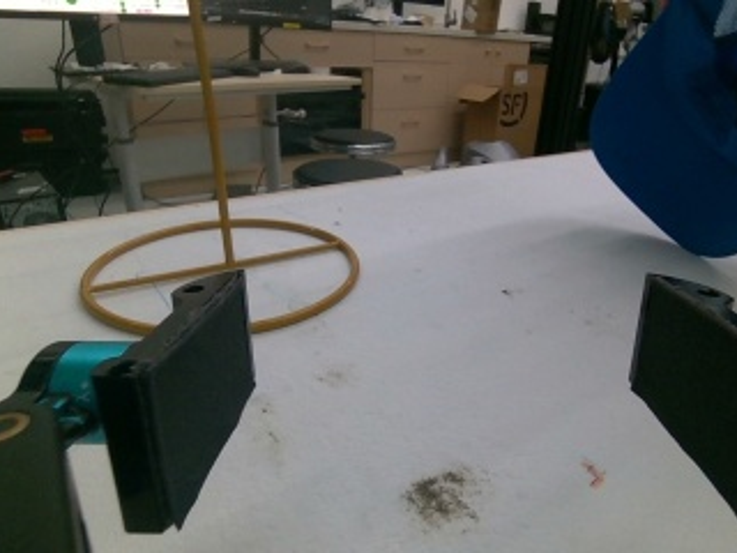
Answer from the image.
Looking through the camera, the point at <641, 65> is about 0.305 m away.
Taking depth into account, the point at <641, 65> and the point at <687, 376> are 0.293 m apart.
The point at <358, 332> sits 0.253 m from the camera.
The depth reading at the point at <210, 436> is 0.084 m.
